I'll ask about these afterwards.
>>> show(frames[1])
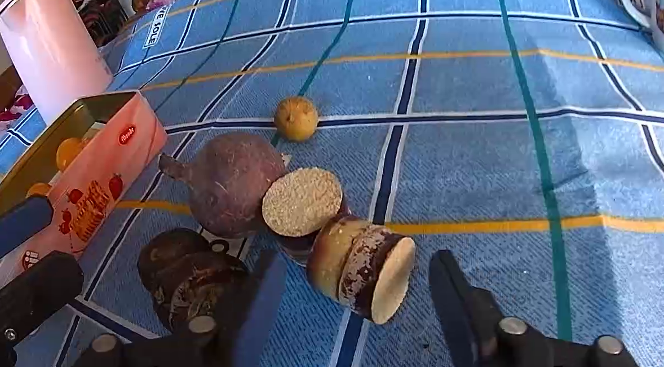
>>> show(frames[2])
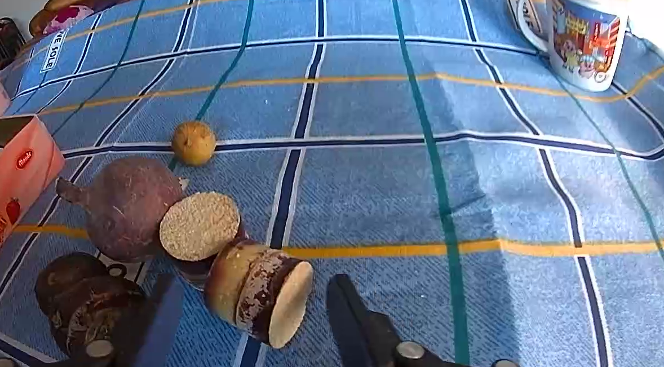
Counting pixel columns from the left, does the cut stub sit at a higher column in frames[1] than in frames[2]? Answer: yes
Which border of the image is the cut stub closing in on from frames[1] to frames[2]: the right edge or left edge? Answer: left edge
